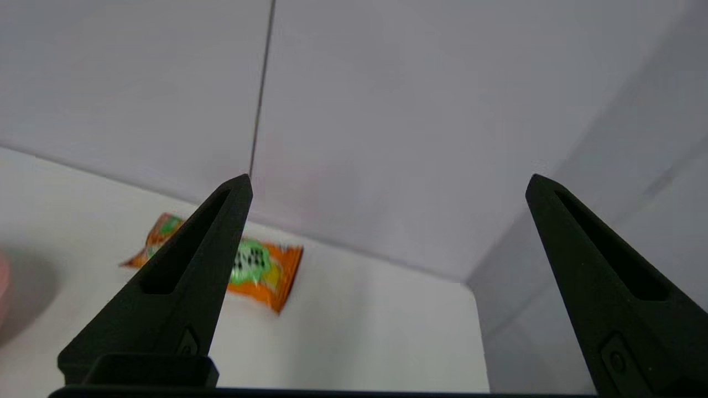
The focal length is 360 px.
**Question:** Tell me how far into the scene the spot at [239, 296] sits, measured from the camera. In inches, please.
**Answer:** 19.9

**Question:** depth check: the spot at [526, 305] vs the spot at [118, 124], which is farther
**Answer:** spot at [526, 305]

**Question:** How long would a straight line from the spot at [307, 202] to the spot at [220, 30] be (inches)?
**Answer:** 10.7

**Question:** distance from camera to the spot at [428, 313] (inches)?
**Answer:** 22.7

